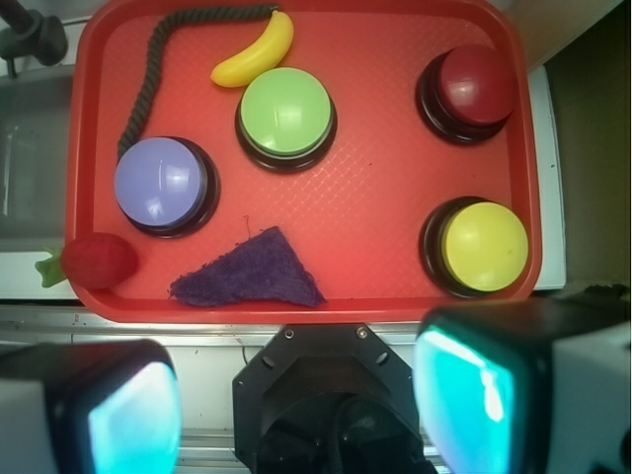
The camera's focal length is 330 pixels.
- viewer distance to point (157, 250): 280 mm
- point (493, 268) depth (from camera): 246 mm
- dist point (47, 267) to point (46, 183): 76 mm
- estimated depth of point (74, 118): 269 mm
- point (47, 267) observed depth: 276 mm
